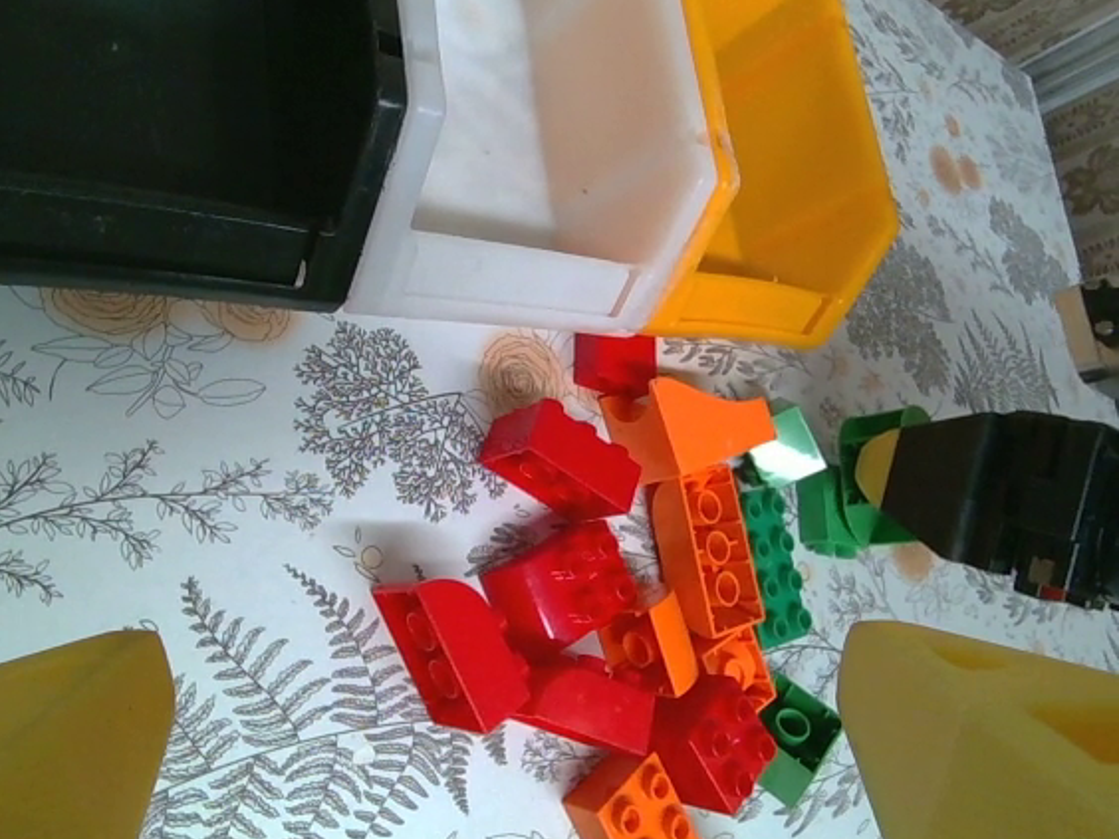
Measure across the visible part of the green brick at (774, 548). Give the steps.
Actual size: about 6.2 cm
Opposite edges: (767, 488), (786, 641)
Size in pixels = sqrt((786 - 767)^2 + (641 - 488)^2) = 154 px
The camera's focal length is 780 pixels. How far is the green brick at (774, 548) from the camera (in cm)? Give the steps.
Depth = focal length * actual size / size in pixels = 780 * 6.2 / 154 = 31.4 cm
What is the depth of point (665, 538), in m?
0.306
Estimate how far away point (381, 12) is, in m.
0.208
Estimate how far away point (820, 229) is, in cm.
36.3
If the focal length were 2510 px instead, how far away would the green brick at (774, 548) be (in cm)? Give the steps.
Depth = focal length * actual size / size in pixels = 2510 * 6.2 / 154 = 101.1 cm
